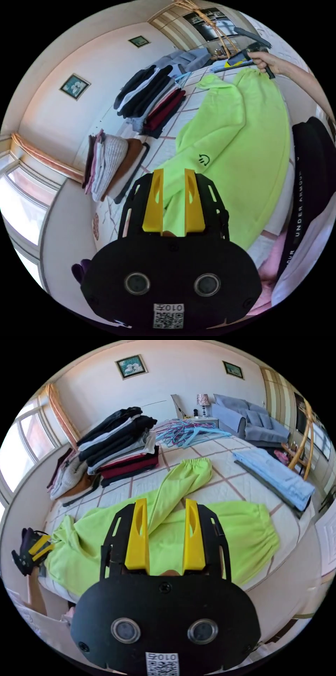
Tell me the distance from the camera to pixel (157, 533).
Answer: ~0.290 metres
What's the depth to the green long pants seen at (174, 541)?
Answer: ~0.266 metres
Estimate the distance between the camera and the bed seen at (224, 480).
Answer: ~0.369 metres
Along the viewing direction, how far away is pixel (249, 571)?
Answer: ~0.173 metres
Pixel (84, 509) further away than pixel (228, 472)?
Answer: yes
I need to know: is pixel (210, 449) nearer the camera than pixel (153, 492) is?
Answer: no
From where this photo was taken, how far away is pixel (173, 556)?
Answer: ~0.238 metres
